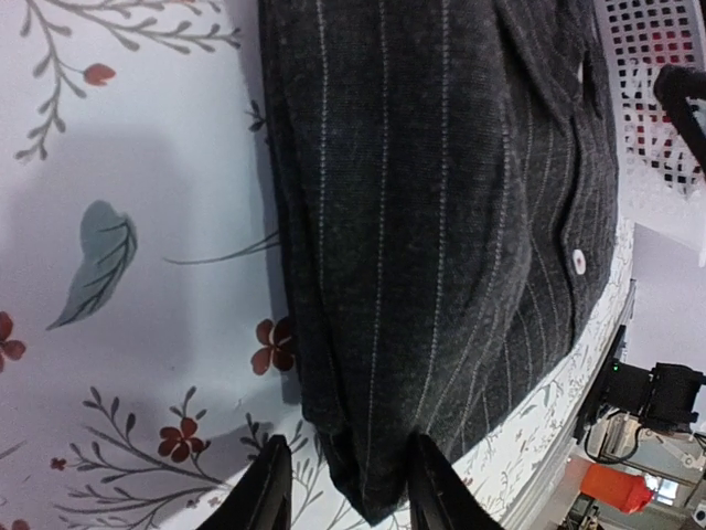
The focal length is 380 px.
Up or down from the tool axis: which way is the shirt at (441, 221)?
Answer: up
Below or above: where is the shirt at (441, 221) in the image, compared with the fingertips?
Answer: above
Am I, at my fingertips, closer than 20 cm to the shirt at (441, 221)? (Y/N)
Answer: Y
